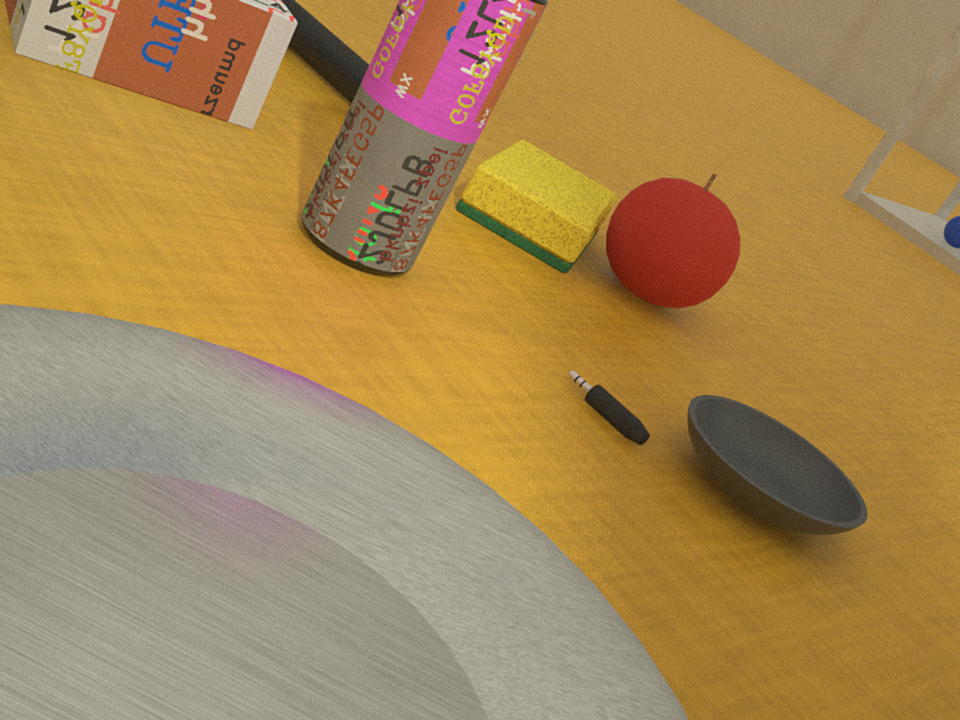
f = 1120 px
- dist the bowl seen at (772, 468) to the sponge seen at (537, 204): 7 in
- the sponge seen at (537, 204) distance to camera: 23 in
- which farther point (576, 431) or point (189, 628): point (576, 431)
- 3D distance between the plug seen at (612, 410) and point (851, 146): 67 in
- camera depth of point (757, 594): 16 in
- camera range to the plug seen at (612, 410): 18 in
